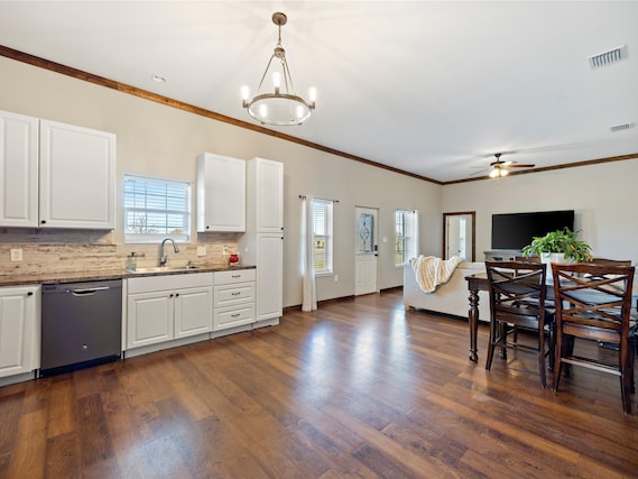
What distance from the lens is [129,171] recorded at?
3577 mm

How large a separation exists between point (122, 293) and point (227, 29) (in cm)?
262

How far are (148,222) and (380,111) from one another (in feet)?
11.0

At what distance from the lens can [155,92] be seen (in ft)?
12.2

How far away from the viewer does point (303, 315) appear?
493 centimetres

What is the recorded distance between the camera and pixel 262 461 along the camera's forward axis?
173 cm

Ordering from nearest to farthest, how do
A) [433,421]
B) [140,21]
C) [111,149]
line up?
[433,421] < [140,21] < [111,149]

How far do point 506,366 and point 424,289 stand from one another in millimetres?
1897

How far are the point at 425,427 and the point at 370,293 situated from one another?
481 cm

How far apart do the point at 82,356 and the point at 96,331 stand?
233mm

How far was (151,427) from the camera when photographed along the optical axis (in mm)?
2017

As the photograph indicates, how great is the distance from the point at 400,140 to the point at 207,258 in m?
3.79

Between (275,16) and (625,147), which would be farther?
(625,147)

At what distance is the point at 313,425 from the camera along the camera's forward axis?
2062 mm

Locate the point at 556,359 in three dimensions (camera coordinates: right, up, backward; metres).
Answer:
(1.90, -0.96, -2.51)

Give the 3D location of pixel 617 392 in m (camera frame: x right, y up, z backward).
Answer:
(2.39, -1.22, -2.53)

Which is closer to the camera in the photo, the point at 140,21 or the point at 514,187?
the point at 140,21

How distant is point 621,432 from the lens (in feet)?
6.57

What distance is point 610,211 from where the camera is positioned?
6498 mm

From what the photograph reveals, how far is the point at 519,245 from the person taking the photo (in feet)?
24.9

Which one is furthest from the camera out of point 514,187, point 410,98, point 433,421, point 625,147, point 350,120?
point 514,187

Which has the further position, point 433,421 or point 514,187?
point 514,187

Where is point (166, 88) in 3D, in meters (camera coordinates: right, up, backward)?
(-1.79, 1.77, -3.61)
